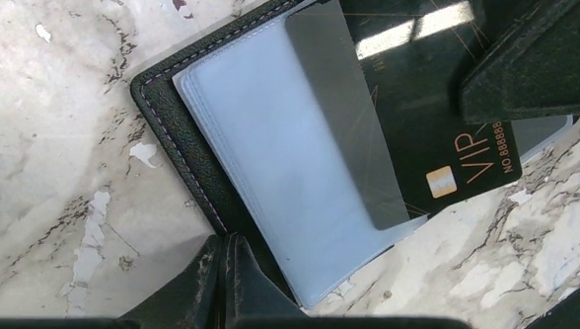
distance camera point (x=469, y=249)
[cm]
About 19.7 cm.
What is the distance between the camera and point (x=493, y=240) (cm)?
About 20.1 cm.
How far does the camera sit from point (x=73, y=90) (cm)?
About 12.1 cm.
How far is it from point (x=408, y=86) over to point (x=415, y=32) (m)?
About 0.017 m.
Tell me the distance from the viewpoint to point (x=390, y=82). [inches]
About 5.7 in.
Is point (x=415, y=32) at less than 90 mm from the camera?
No.
